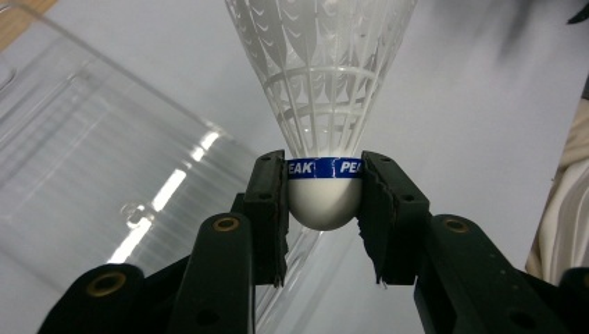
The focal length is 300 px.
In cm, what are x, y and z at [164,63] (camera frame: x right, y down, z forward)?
(-12.1, -9.7, 27.9)

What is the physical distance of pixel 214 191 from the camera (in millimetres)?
253

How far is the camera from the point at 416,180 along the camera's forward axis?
0.28m

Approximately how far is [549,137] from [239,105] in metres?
0.31

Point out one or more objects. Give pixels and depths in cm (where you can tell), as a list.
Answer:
- clear box [89, 159]
- white shuttlecock [322, 84]: 8.6 cm

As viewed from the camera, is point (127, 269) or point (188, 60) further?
point (188, 60)

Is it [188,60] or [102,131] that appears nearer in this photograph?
[102,131]

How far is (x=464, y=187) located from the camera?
10.95 inches

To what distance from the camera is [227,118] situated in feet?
0.89

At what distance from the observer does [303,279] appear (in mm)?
241

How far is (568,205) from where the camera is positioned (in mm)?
319

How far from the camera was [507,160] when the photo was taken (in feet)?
0.95

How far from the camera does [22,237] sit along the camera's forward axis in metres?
0.23

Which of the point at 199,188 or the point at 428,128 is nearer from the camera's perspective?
the point at 199,188

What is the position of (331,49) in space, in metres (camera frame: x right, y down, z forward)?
(0.010, -0.032, 0.082)

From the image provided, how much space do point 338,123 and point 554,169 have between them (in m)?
0.32

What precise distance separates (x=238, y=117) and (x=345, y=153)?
0.20 meters

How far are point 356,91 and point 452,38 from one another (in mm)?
305
